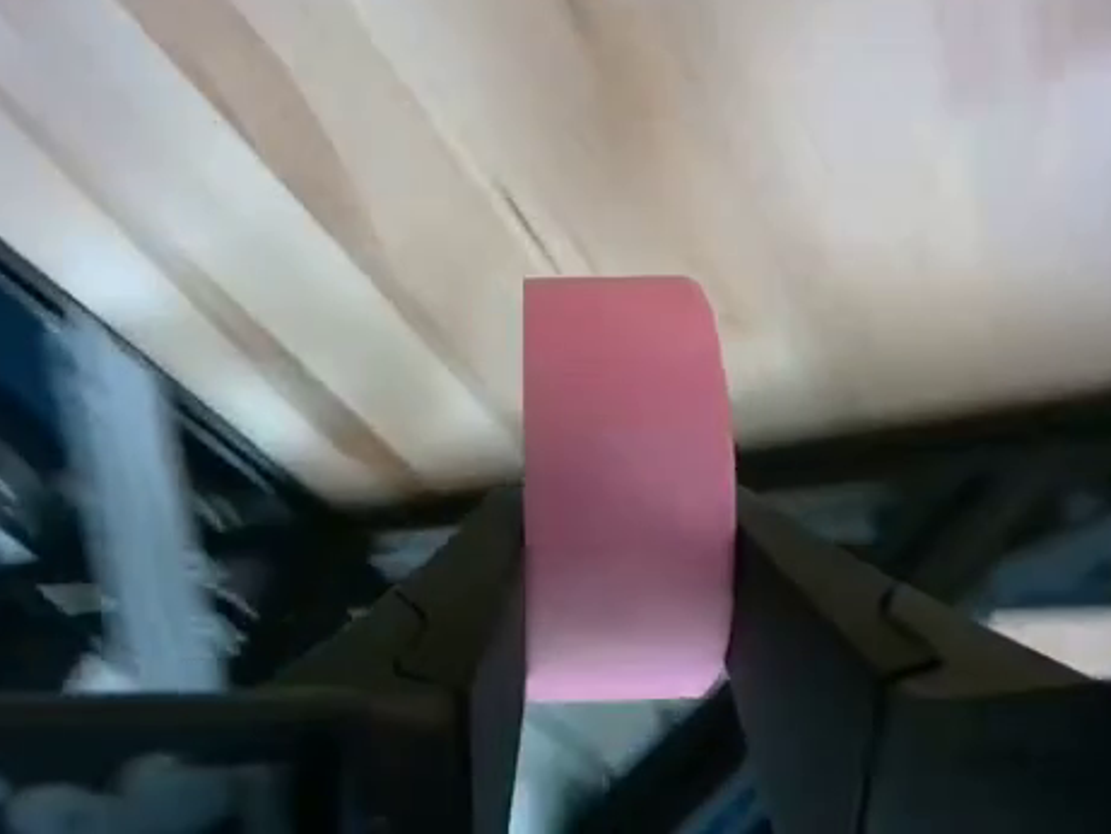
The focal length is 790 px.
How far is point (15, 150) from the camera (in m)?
0.192
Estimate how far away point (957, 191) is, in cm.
14.8
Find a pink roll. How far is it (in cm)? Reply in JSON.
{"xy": [630, 449], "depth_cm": 9.1}
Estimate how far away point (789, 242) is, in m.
0.165
